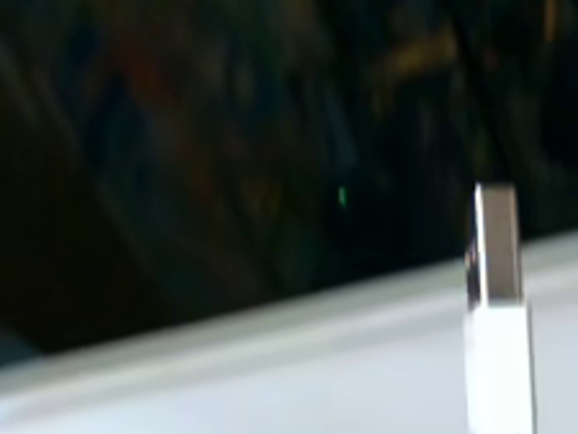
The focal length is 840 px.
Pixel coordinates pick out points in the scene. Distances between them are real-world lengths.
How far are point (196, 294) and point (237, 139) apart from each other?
0.547ft

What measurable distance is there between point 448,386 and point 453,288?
3.48 inches

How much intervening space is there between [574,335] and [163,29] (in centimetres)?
42.1

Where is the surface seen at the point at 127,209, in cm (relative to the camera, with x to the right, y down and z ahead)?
(-14.2, -0.6, 82.5)

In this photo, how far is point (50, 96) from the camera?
80.8 cm

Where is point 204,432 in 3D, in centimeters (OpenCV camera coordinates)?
(-7.0, 19.0, 76.1)

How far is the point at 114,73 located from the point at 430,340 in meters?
0.358

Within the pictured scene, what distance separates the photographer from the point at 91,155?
817mm

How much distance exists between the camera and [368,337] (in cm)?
66.4

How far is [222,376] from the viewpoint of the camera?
727 millimetres

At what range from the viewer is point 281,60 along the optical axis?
71.2 centimetres

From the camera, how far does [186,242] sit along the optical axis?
81.5 centimetres

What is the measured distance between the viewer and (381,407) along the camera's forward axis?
2.260ft

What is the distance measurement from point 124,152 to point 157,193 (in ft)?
0.150

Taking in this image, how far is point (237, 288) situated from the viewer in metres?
0.814

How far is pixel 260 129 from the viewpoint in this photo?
29.22 inches

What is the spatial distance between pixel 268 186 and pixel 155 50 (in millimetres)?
146

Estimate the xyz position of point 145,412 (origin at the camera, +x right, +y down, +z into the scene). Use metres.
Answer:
(-0.121, 0.172, 0.771)
